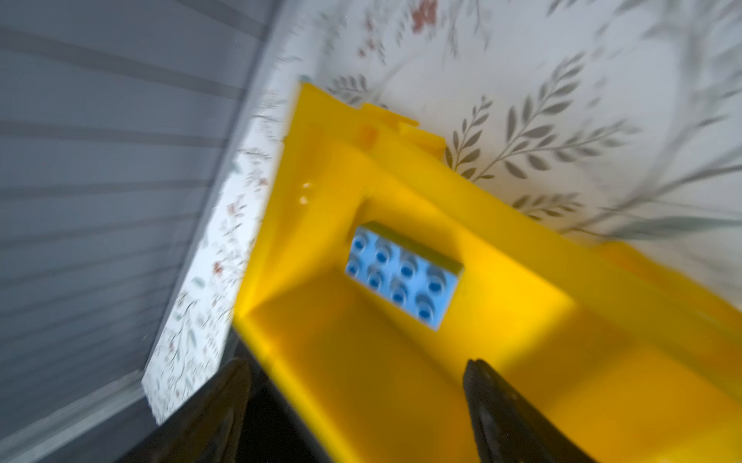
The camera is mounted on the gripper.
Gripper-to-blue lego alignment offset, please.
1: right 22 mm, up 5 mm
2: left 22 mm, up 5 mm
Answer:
1
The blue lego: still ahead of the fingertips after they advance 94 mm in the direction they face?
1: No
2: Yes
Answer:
1
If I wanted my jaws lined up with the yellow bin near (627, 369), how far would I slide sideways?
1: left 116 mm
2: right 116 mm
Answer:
2
